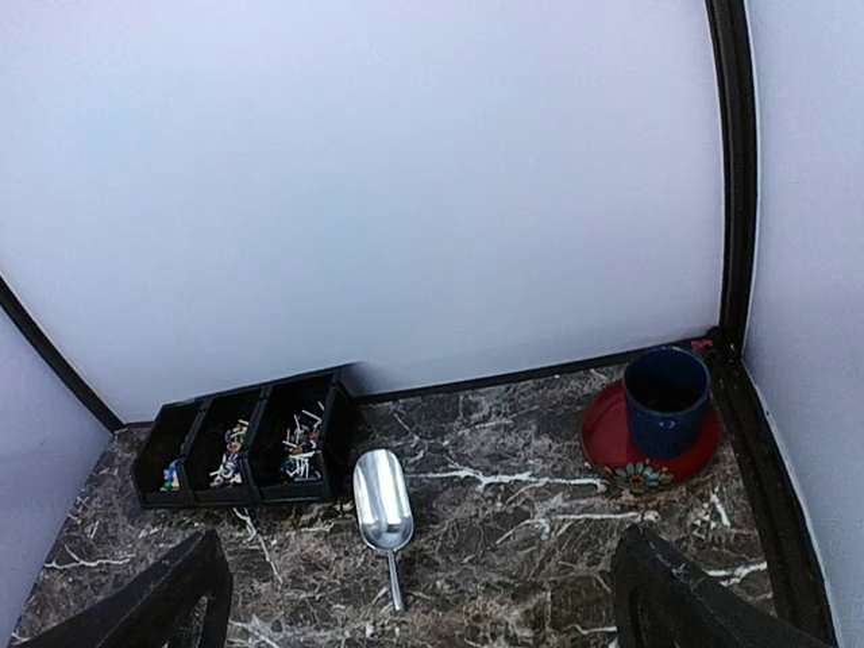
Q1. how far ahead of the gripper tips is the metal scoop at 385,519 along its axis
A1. 257 millimeters along the approach axis.

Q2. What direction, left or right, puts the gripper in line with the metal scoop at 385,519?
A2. Left, that's it.

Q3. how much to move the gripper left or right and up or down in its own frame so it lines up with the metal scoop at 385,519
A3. Move the gripper 37 millimeters to the left and 288 millimeters down.

